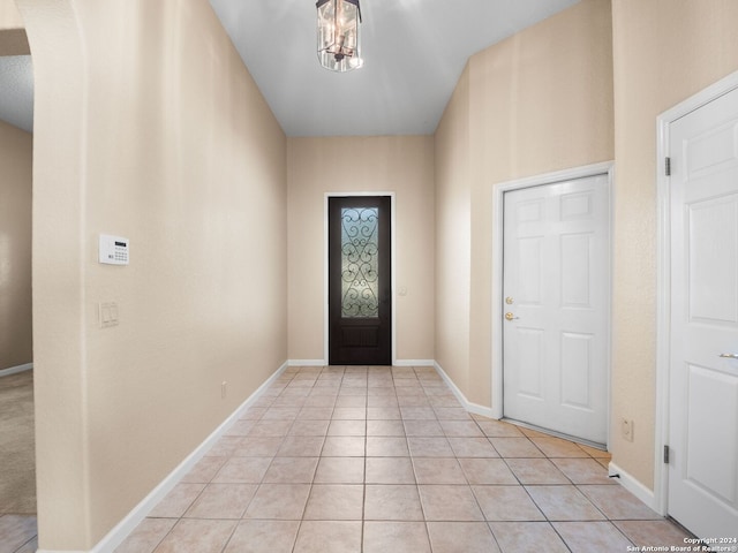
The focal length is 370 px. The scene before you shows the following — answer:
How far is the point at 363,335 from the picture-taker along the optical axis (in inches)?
202

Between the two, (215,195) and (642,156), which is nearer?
(642,156)

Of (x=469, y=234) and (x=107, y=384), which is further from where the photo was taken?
(x=469, y=234)

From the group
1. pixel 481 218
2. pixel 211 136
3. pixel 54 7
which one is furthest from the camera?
pixel 481 218

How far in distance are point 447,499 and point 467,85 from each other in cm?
334

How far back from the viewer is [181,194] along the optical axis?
7.55 ft

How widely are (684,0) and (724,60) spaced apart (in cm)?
45

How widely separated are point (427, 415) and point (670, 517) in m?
1.76

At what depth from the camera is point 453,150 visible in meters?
3.97

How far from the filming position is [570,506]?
6.49ft

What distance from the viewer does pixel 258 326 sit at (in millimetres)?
3793

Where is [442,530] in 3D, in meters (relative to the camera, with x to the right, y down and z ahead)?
(0.36, 1.23, 1.79)

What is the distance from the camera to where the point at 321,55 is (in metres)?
1.87

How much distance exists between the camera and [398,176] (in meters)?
5.08

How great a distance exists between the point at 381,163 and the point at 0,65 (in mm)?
3914

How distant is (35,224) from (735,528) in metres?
3.13

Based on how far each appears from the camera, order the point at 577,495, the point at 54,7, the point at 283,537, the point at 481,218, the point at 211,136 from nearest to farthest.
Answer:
1. the point at 54,7
2. the point at 283,537
3. the point at 577,495
4. the point at 211,136
5. the point at 481,218

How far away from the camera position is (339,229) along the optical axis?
16.9 feet

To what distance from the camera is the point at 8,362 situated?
4.55m

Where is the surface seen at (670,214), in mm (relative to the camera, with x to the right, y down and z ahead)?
(1518, -311, 1853)

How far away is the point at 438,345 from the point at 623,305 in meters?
2.78

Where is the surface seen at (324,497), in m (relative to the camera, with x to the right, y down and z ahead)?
(-0.25, 1.24, 2.06)

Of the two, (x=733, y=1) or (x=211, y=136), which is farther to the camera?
(x=211, y=136)
